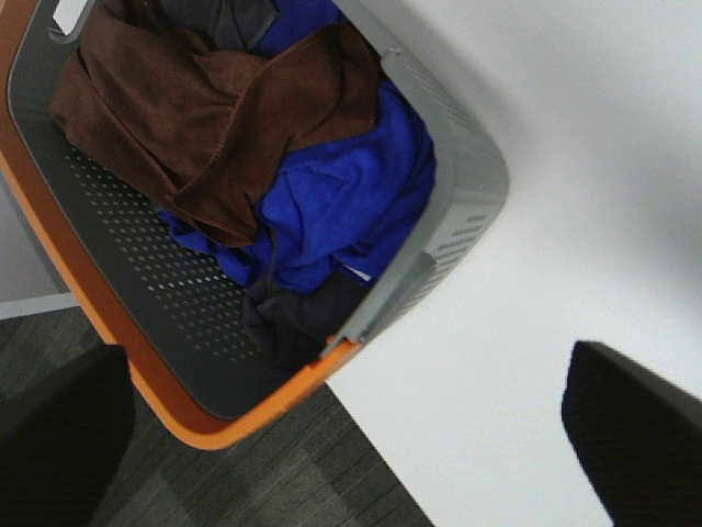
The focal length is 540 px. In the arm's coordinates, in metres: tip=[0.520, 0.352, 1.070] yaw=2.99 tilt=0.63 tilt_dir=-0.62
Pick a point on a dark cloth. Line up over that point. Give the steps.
Dark cloth: pixel (297, 318)
Spot straight below the gripper: (585, 251)
Error right in the image ≈ -0.197 m
Error up in the image ≈ -0.062 m
Image right, in the arm's axes = (cos(yaw), sin(yaw)) = (cos(2.99), sin(2.99)) = (-0.989, 0.151)
Image up, in the arm's axes = (-sin(yaw), cos(yaw)) = (-0.151, -0.989)
Move = error right × image right + error up × image up = -0.197 × (-0.989, 0.151) + (-0.062) × (-0.151, -0.989) = (0.204, 0.032) m
New position = tip + move = (0.520, 0.352) + (0.204, 0.032) = (0.724, 0.384) m
Length of the move = √(0.204² + 0.032²) = 0.206 m
Lined up to begin with (within 0.02 m)? 0.206 ≥ 0.02, so no
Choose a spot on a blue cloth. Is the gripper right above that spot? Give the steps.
Blue cloth: pixel (351, 210)
Spot straight below the gripper: (585, 251)
Error right in the image ≈ -0.147 m
Error up in the image ≈ 0.027 m
Image right, in the arm's axes = (cos(yaw), sin(yaw)) = (cos(2.99), sin(2.99)) = (-0.989, 0.151)
Image up, in the arm's axes = (-sin(yaw), cos(yaw)) = (-0.151, -0.989)
Move = error right × image right + error up × image up = -0.147 × (-0.989, 0.151) + 0.027 × (-0.151, -0.989) = (0.141, -0.049) m
New position = tip + move = (0.520, 0.352) + (0.141, -0.049) = (0.661, 0.303) m
Length of the move = √(0.141² + (-0.049)²) = 0.149 m
Lined up (within 0.02 m)? 0.149 ≥ 0.02, so no
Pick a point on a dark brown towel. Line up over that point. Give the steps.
Dark brown towel: pixel (210, 110)
Spot straight below the gripper: (585, 251)
Error right in the image ≈ -0.271 m
Error up in the image ≈ 0.103 m
Image right, in the arm's axes = (cos(yaw), sin(yaw)) = (cos(2.99), sin(2.99)) = (-0.989, 0.151)
Image up, in the arm's axes = (-sin(yaw), cos(yaw)) = (-0.151, -0.989)
Move = error right × image right + error up × image up = -0.271 × (-0.989, 0.151) + 0.103 × (-0.151, -0.989) = (0.252, -0.143) m
New position = tip + move = (0.520, 0.352) + (0.252, -0.143) = (0.772, 0.209) m
Length of the move = √(0.252² + (-0.143)²) = 0.290 m
Lined up to begin with (within 0.02 m)? 0.290 ≥ 0.02, so no
